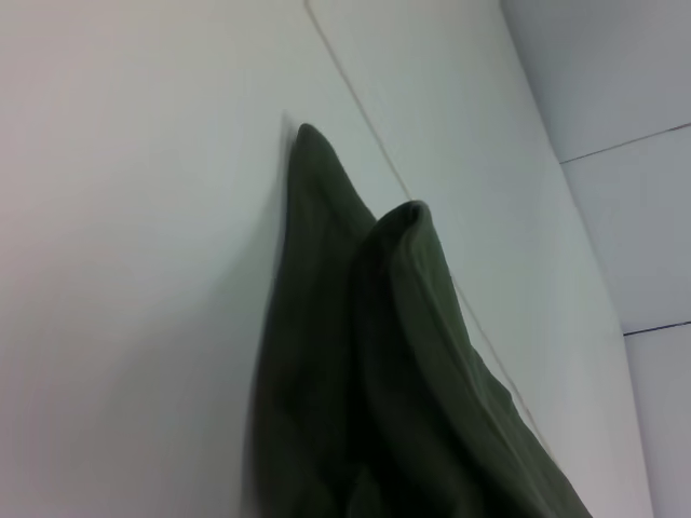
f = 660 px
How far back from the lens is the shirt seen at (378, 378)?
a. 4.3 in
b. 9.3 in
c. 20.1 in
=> b
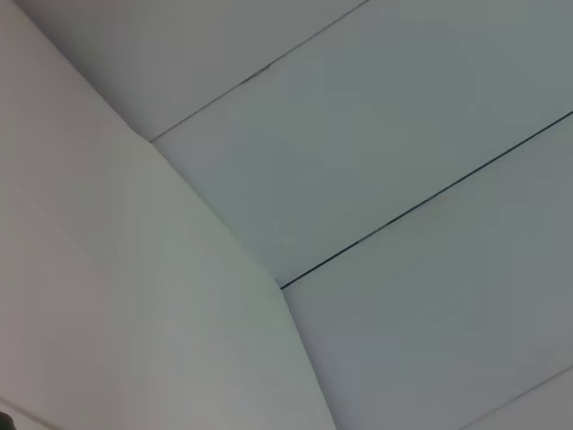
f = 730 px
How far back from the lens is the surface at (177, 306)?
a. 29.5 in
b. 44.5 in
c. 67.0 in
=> a
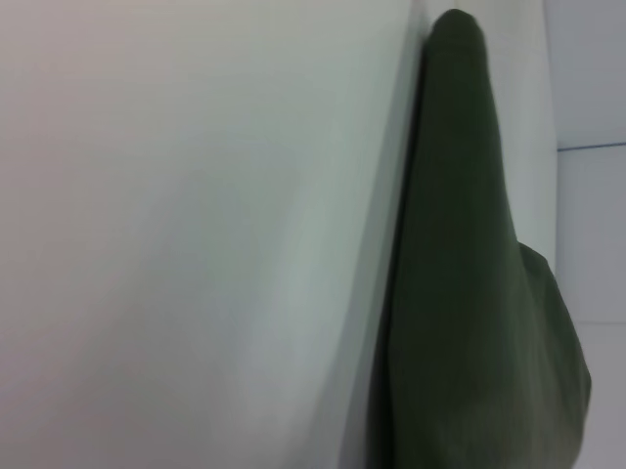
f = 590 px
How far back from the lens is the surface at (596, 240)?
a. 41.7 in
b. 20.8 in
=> a
